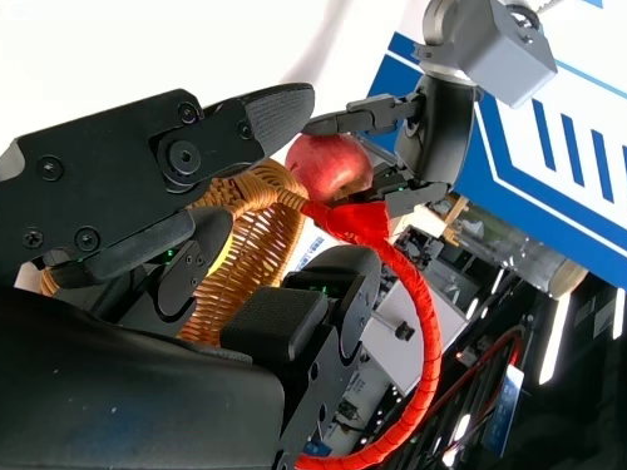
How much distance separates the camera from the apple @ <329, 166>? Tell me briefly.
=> Looks like 15.9 in.
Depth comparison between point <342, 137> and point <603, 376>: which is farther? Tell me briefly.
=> point <603, 376>
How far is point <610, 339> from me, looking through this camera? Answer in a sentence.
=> I'd say 161.1 in.
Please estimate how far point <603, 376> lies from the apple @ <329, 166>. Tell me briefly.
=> approx 166.9 in
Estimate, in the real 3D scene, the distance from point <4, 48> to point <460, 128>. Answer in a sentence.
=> They're about 11.7 in apart.
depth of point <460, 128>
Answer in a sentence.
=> The depth is 14.8 in.
